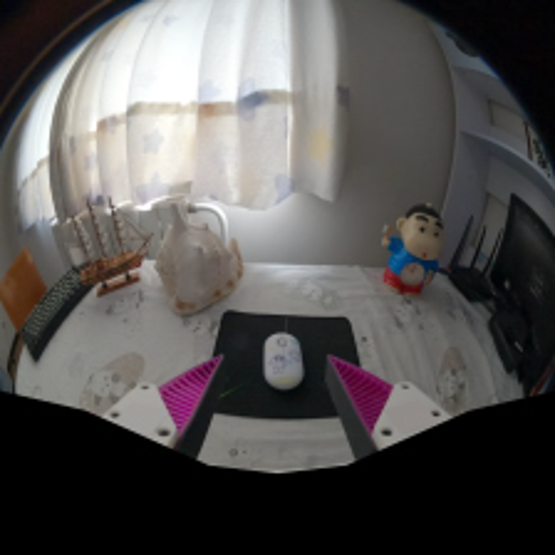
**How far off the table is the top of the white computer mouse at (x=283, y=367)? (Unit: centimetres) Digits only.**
2.9

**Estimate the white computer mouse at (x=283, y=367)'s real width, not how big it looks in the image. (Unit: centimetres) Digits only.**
6.0

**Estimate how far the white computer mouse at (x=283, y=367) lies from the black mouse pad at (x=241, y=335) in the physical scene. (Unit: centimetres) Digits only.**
10.8

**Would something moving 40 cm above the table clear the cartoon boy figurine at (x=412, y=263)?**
Yes.

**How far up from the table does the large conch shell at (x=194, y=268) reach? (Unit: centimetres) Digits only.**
14.1

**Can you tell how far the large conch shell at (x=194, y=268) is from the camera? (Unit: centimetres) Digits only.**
36.6

